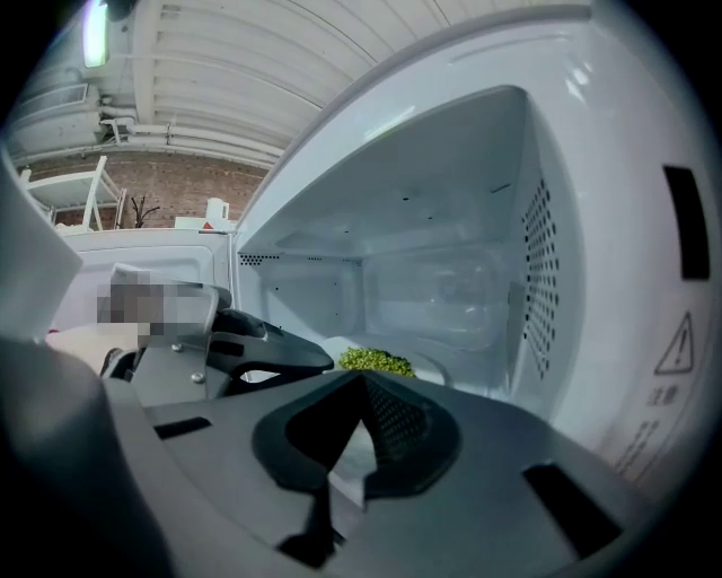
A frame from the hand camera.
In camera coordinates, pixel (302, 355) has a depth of 124 mm.
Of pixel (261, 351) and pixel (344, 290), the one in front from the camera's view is pixel (261, 351).
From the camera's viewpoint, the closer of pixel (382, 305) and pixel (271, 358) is pixel (271, 358).
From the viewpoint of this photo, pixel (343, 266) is 341 mm away.
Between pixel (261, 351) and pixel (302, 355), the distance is 33 mm.
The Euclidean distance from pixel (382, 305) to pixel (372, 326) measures 56 mm.
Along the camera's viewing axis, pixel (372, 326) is 367 mm out.
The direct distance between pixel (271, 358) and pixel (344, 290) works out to 245 mm.
